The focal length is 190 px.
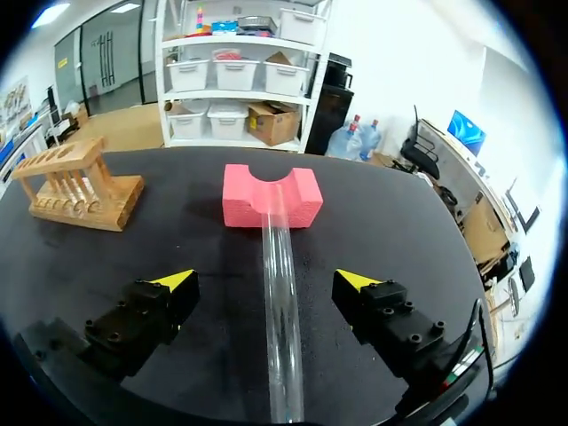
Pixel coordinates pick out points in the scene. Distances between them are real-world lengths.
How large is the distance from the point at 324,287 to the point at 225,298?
78 mm

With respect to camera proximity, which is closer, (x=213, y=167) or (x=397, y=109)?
(x=213, y=167)

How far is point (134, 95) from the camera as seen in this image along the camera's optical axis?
222.6cm

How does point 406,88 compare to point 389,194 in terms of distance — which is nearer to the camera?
point 389,194

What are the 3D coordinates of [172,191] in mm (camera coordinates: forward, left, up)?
(182, 107, 17)

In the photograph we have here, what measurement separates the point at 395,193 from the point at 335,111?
4.710 ft

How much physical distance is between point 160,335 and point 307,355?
0.098 m

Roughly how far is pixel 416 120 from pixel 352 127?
28.20 inches

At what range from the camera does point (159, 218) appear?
6.16 inches

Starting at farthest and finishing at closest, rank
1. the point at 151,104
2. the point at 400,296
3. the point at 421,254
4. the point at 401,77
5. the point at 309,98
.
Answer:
the point at 151,104 → the point at 401,77 → the point at 309,98 → the point at 421,254 → the point at 400,296

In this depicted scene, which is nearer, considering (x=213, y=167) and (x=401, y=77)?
(x=213, y=167)

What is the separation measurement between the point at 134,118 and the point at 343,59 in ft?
9.203

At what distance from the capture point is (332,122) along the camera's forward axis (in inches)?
57.93

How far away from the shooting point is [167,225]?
153 mm

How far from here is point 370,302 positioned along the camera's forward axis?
0.062 m

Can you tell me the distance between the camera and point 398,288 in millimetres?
65

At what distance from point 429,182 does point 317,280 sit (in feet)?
1.260

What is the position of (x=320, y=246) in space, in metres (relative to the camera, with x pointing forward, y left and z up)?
(0.166, -0.045, -0.036)

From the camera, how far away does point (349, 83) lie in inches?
52.57

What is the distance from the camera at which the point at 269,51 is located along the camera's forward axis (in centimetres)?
118.0

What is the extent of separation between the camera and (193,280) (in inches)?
3.77

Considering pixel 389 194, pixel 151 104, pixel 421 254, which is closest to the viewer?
pixel 421 254

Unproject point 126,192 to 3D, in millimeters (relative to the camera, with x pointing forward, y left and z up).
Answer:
(152, 151, 15)
